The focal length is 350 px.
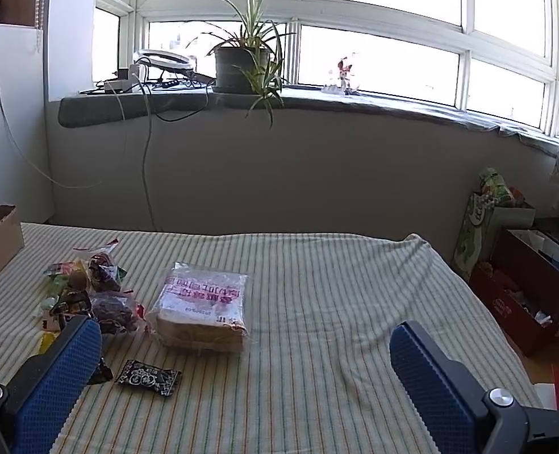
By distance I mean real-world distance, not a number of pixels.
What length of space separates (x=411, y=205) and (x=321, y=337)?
665 millimetres

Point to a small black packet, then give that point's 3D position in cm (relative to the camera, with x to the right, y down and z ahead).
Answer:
(150, 377), at (-10.0, 12.1, 24.7)

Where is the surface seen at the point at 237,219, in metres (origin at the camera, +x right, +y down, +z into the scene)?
(-0.103, -0.020, 0.851)

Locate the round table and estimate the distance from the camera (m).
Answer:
(298, 431), 0.225 m

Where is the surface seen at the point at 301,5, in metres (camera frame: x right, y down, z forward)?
(0.118, -0.956, 1.299)

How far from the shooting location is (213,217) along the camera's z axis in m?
0.84

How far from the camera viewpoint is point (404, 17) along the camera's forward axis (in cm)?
134.0

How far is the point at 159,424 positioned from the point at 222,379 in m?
0.07

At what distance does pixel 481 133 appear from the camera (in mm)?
815

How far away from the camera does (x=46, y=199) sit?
0.78 meters

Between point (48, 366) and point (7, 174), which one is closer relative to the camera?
point (48, 366)

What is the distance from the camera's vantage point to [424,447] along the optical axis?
0.689 feet

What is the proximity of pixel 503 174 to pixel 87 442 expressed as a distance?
3.566ft

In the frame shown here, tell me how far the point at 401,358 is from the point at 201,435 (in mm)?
183

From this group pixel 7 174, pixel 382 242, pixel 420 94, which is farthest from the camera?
pixel 420 94

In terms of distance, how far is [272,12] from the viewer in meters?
1.30

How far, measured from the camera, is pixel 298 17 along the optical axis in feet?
4.33

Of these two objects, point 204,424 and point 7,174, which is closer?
point 204,424

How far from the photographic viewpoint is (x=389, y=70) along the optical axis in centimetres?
146.1
